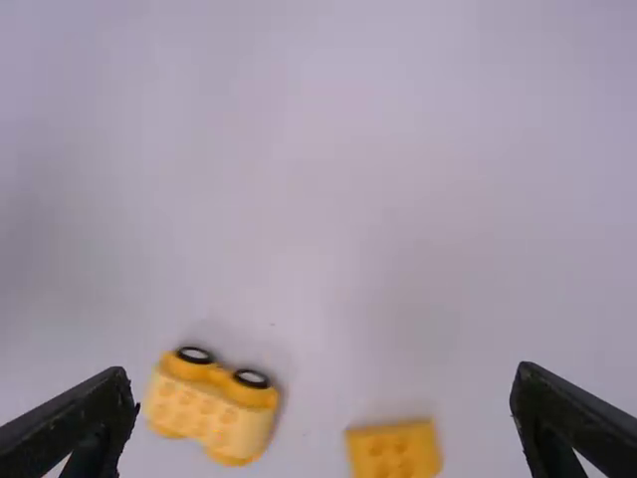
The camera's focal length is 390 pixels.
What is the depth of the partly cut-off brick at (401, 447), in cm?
26.0
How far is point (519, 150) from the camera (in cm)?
27.1
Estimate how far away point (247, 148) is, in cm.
30.9
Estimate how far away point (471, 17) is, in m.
0.286
